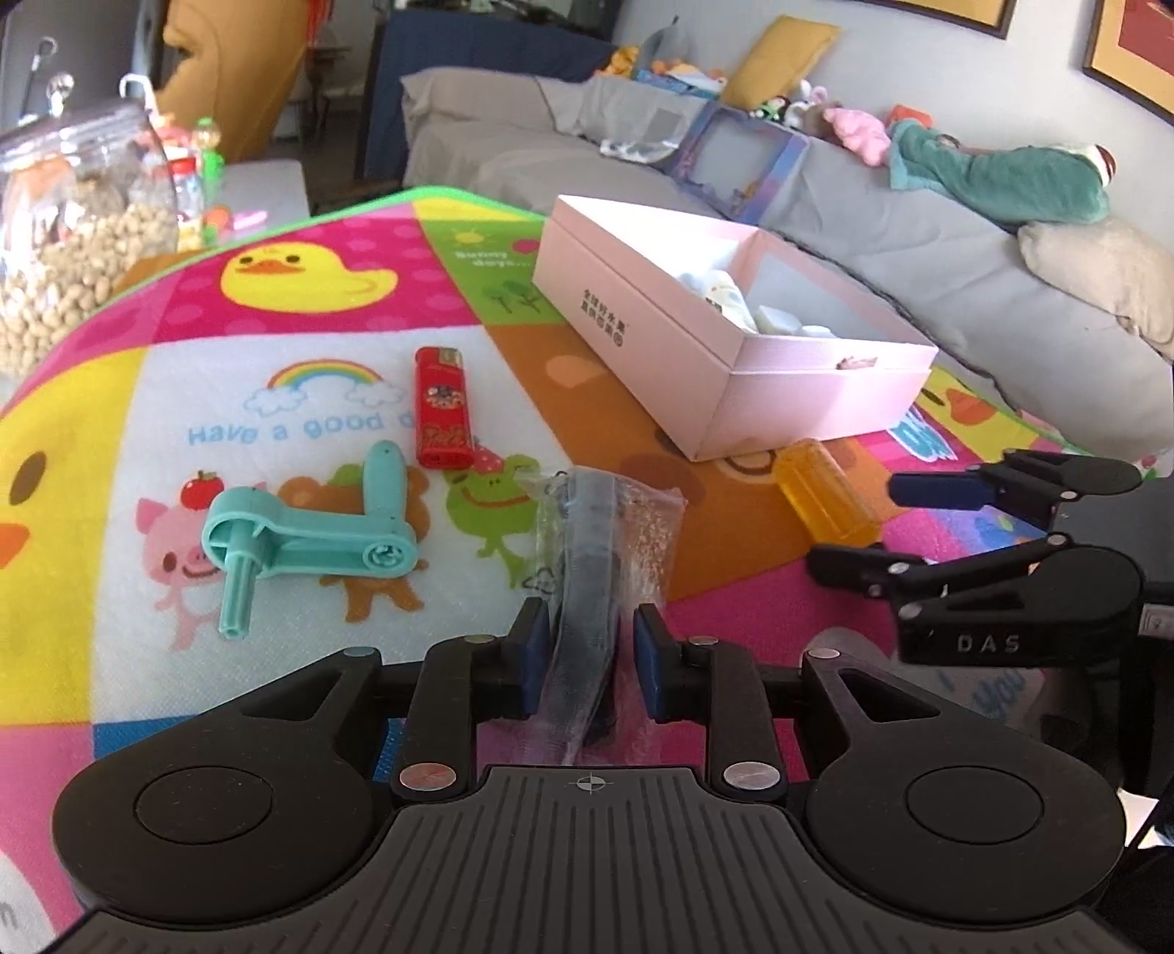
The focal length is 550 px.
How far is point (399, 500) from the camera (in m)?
0.18
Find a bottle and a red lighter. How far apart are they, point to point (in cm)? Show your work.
Bottle: pixel (826, 496), depth: about 22.9 cm
Red lighter: pixel (441, 408), depth: about 22.8 cm
Difference across the image: about 17.3 cm
Depth difference = 22.9 - 22.8 = 0.1 cm
Straight-line distance = sqrt(difference across the image^2 + depth difference^2) = sqrt(17.3^2 + 0.1^2) = 17.3 cm
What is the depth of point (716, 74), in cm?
141.8
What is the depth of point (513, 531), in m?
0.20
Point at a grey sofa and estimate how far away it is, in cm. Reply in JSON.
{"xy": [918, 243], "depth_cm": 88.6}
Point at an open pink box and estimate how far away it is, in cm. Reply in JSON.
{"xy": [705, 346], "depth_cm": 23.5}
